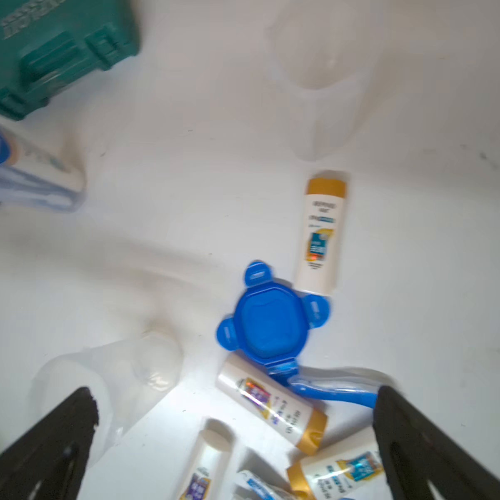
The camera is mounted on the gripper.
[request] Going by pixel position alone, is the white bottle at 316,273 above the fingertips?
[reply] yes
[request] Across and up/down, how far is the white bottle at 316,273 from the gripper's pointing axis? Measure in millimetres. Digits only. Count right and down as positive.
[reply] [95, 80]
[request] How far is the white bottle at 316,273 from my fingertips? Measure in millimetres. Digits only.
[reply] 241
